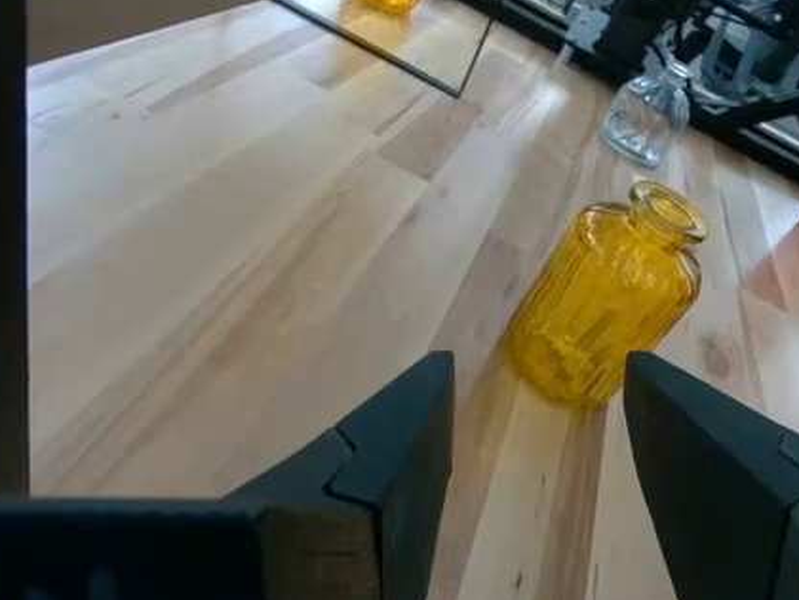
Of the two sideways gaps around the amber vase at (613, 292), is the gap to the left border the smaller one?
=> No.
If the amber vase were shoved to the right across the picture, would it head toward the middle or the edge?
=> The edge.
